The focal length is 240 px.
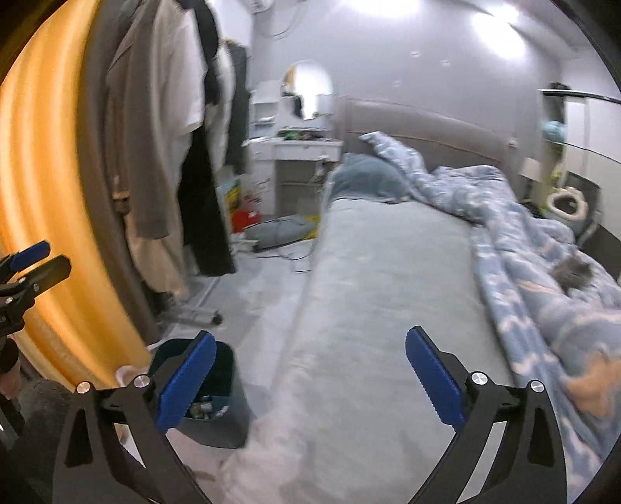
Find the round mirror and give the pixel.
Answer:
(309, 91)

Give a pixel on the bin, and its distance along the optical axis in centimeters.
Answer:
(233, 396), 43.8 centimeters

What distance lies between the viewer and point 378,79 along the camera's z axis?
1.495 m

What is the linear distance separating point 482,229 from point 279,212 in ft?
5.110

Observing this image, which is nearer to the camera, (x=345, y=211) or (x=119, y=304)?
(x=119, y=304)

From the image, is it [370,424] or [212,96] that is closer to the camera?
[370,424]

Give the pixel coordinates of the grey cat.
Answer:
(573, 271)

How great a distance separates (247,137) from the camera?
1.069 metres

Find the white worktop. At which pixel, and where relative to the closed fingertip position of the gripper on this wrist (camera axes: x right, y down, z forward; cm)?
[307,146], offset (-1.9, -86.6, 146.0)

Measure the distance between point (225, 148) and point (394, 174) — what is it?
2.856ft

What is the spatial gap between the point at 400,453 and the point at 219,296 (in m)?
1.090

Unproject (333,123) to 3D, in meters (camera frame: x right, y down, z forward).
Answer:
(0.198, -1.121, 1.703)

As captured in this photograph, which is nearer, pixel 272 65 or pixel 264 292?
pixel 264 292

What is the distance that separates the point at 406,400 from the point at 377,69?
86.13 inches

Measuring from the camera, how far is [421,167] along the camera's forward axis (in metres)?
1.246

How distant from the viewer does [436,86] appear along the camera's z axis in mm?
1419

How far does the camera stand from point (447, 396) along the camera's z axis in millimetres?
66

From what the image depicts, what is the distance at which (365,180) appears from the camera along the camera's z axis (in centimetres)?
113.9

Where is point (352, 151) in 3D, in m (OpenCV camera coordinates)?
(0.326, -0.829, 1.645)

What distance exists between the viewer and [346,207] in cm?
96.9

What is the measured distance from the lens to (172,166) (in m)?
0.572
